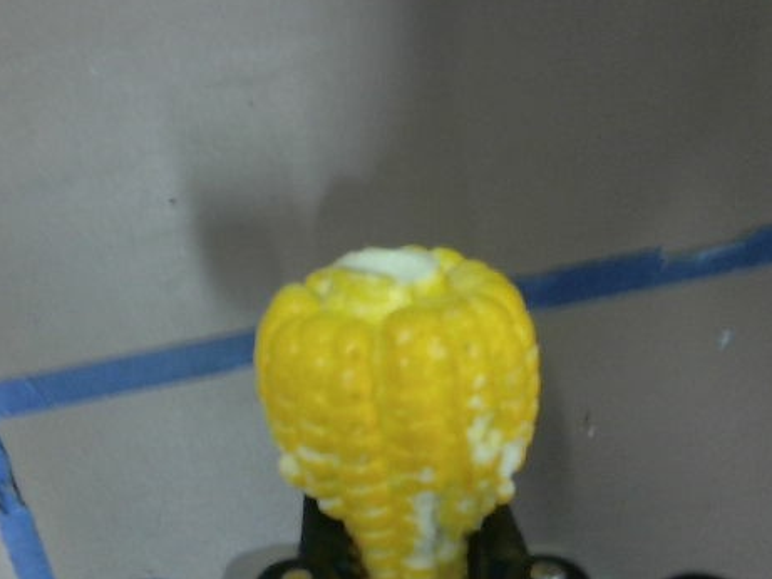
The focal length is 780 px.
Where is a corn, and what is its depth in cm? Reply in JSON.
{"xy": [397, 357], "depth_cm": 12.8}
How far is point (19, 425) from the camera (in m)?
0.21
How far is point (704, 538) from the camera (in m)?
0.22
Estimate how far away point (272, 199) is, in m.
0.19
